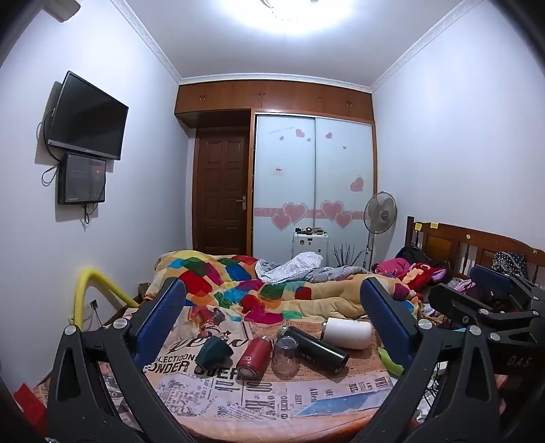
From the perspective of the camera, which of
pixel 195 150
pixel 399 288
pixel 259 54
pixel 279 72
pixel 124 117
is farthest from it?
pixel 195 150

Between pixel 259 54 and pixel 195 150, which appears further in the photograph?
pixel 195 150

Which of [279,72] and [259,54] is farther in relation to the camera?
[279,72]

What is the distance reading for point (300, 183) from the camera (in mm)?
2375

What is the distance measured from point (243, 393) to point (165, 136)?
2506mm

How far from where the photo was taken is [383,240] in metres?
2.20

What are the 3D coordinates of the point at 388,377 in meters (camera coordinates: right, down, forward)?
(0.287, 0.390, 0.348)

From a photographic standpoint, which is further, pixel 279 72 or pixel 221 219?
pixel 221 219

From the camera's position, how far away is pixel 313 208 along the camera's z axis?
239.8 cm

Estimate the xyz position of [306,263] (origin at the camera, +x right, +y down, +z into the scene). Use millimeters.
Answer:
(198, 260, 1229)

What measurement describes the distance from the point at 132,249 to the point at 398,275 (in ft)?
7.14

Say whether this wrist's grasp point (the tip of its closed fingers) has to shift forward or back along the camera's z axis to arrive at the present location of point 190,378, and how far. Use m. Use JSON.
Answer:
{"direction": "forward", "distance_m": 0.238}

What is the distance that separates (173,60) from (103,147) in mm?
1441

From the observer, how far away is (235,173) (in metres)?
2.93

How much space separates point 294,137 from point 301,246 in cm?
125.1

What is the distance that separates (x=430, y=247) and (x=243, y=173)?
8.155 feet

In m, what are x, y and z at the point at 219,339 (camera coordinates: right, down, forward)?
(-0.132, 0.296, 0.446)

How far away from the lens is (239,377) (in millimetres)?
396

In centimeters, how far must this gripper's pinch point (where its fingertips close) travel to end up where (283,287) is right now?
95.5

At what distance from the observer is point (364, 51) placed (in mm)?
1439

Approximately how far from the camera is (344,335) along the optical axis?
0.47 meters

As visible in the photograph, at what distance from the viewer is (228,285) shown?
1091mm

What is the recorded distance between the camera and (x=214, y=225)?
3004mm

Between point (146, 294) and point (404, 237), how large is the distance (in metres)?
2.15

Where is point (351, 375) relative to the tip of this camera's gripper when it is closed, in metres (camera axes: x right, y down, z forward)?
(0.192, 0.349, 0.253)

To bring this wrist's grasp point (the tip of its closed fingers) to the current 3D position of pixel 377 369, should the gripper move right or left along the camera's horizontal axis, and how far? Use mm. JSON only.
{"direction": "right", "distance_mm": 267}

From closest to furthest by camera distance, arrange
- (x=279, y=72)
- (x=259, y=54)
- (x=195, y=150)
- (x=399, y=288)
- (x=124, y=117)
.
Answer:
(x=399, y=288) < (x=124, y=117) < (x=259, y=54) < (x=279, y=72) < (x=195, y=150)
